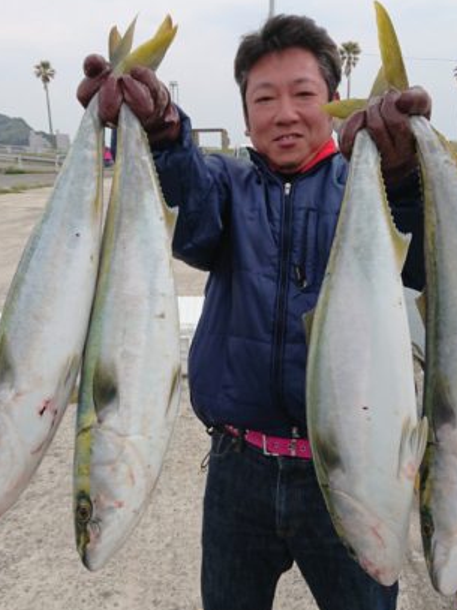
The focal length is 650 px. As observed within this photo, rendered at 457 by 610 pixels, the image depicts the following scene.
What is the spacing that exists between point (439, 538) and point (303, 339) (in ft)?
2.23

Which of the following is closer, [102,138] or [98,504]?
[98,504]

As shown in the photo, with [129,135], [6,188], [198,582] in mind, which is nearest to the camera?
[129,135]

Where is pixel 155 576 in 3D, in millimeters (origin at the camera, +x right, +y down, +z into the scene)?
(-368, 1365, 3282)

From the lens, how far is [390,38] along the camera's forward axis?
67.3 inches

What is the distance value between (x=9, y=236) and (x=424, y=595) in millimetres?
14036

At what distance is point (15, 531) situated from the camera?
3708mm

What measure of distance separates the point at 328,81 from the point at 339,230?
70 cm

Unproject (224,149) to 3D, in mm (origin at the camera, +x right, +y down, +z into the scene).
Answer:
(-116, -4323, 18186)

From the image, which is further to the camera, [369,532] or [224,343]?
[224,343]

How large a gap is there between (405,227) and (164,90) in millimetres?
780

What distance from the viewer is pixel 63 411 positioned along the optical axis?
1.70m

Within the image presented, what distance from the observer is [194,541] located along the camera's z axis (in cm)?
357

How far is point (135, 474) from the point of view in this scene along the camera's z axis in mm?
1557

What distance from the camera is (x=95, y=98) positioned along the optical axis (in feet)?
6.08

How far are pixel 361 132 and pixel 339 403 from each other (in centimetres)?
72

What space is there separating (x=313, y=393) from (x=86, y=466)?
22.5 inches

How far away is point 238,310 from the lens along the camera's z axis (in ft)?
6.56

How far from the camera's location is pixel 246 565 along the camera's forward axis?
202 centimetres

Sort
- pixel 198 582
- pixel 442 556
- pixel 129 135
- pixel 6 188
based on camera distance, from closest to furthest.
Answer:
pixel 442 556, pixel 129 135, pixel 198 582, pixel 6 188

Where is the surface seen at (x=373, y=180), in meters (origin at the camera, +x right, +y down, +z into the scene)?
(0.38, -0.32, 1.68)

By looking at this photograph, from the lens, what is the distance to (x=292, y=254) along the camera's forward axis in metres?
1.96

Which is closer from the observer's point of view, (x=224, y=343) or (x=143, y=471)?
(x=143, y=471)
